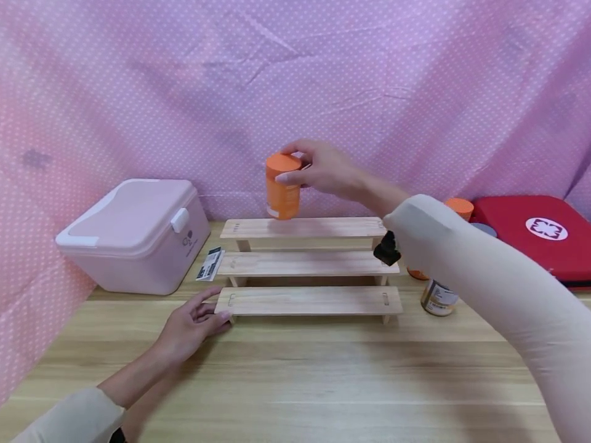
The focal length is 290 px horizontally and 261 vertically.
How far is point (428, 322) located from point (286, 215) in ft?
0.97

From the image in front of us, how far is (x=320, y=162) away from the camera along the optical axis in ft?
1.17

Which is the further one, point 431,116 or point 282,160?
point 431,116

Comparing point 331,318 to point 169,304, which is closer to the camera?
point 331,318

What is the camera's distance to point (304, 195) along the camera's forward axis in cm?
63.4

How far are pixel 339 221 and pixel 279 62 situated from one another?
1.082 feet

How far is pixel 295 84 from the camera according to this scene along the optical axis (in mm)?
522

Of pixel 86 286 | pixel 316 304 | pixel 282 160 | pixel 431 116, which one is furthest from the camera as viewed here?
pixel 86 286

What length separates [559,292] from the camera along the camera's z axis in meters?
0.22

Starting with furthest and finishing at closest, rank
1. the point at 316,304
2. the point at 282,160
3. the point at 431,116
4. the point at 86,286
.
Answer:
the point at 86,286 > the point at 431,116 > the point at 316,304 > the point at 282,160

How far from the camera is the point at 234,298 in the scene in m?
0.48

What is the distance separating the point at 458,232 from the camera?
258mm

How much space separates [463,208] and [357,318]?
29.9 cm

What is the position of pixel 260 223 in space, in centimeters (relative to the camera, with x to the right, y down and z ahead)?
(-6.2, 0.4, 51.6)

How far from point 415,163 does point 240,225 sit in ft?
1.25

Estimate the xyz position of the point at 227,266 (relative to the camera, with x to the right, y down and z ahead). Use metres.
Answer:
(-0.113, 0.083, 0.488)

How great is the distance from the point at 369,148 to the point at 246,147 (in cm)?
24.5

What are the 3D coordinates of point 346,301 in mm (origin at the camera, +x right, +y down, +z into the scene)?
(82, 143, 453)

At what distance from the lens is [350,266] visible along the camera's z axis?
1.551 ft

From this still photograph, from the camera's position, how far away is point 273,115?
552mm

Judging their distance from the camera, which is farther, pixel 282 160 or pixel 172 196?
pixel 172 196

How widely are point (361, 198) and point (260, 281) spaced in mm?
327

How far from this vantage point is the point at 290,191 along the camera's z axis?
0.43 m
